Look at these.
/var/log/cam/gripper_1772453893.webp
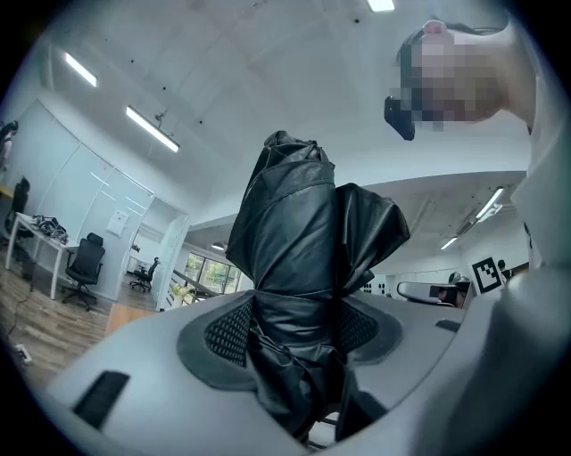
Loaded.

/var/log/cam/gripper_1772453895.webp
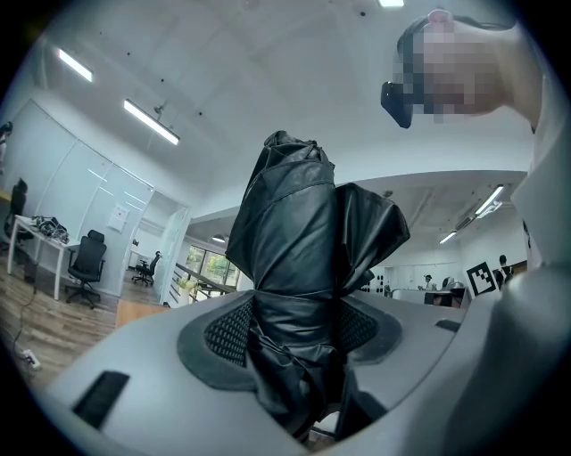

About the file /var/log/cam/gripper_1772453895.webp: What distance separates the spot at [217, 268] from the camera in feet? Maybe 13.5 feet.
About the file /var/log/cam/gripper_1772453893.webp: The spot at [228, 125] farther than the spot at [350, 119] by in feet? Roughly 1.0 feet.
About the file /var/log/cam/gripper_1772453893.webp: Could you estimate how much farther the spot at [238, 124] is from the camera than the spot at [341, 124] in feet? 0.8 feet, approximately.
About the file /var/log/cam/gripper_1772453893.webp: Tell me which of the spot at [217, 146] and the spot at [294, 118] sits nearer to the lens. the spot at [294, 118]
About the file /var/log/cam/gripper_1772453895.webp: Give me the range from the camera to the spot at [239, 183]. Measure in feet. It's roughly 5.3 feet from the lens.
